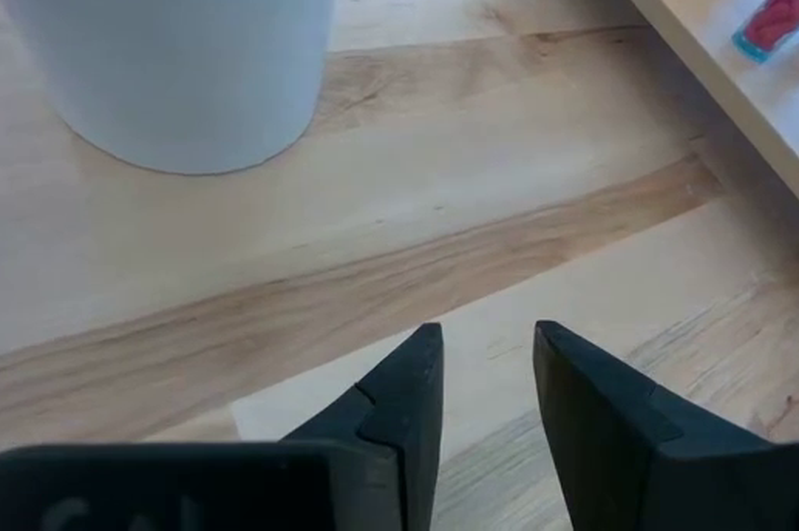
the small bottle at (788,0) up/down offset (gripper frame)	up 9 cm
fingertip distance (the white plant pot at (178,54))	11 cm
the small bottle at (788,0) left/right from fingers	right 15 cm
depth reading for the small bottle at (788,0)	24 cm
